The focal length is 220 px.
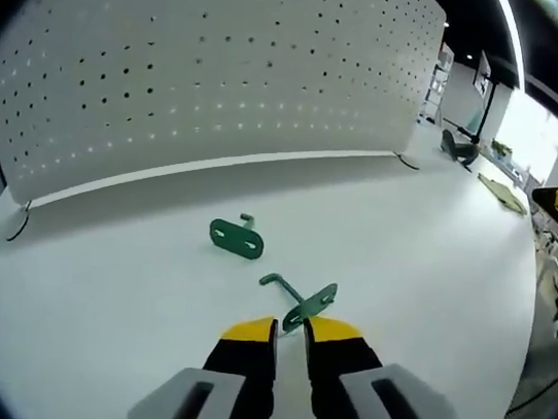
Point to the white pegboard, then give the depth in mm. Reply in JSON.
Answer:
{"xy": [210, 77], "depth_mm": 189}

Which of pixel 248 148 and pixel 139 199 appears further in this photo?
pixel 248 148

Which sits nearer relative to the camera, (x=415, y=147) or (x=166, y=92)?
(x=166, y=92)

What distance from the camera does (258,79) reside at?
21.2cm

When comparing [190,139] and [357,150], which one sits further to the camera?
[357,150]

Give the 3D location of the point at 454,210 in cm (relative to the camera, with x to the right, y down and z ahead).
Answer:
(29.6, -0.1, 28.1)

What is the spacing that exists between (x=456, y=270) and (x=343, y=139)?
252 mm

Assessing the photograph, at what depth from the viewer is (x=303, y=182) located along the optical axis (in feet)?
0.846

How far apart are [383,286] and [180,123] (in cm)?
25.4

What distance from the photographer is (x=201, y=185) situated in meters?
0.224

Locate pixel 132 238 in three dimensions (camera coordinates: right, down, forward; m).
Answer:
(-0.126, 0.024, 0.155)

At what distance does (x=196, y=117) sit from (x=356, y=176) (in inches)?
8.84

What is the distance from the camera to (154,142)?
0.674 feet

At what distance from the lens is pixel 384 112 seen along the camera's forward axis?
0.321 metres

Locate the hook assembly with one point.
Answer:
(301, 301)

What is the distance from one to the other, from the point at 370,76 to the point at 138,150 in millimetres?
326

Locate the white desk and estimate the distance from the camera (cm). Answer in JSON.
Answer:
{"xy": [107, 283], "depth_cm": 11.8}

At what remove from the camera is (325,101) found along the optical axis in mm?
266

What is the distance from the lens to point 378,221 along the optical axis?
0.222 meters

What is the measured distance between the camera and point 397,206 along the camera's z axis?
0.832 feet
